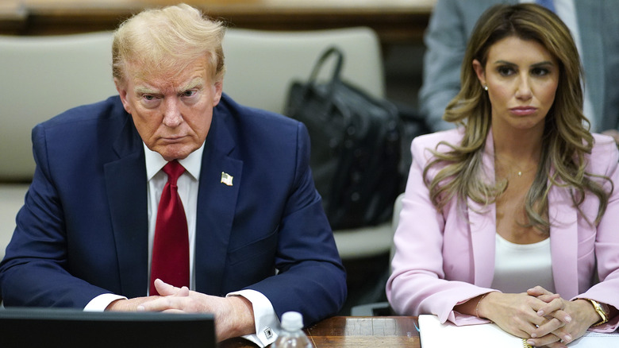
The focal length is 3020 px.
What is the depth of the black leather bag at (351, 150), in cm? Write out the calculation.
Edge pixels: (319, 56), (386, 222)
True size ≈ 37.0 cm
Size in pixels = √((386 − 319)² + (222 − 56)²) = 179 px
Distance = focal length × true size ÷ size in pixels = 3020 × 37.0 ÷ 179 = 624.2 cm
